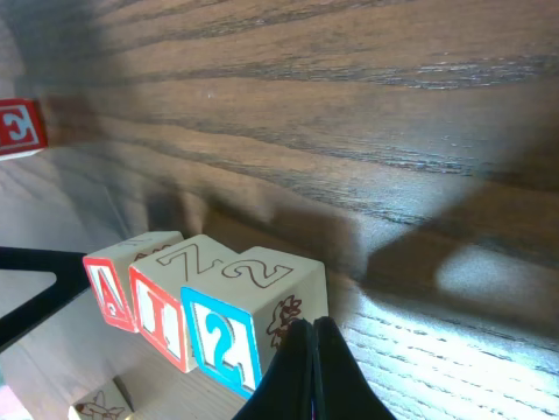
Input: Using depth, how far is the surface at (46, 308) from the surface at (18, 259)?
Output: 2.4 centimeters
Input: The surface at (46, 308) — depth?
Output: 17.4 centimeters
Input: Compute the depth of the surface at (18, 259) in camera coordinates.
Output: 17.2 centimeters
